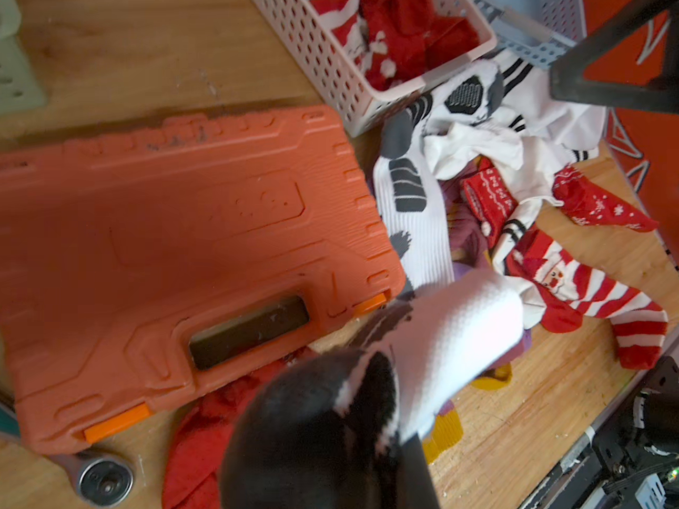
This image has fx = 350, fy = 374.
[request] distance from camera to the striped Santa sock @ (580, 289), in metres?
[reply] 0.388
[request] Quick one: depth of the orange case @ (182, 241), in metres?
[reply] 0.274
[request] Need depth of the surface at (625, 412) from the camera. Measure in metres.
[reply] 0.405
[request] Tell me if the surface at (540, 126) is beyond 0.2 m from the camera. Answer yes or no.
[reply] yes
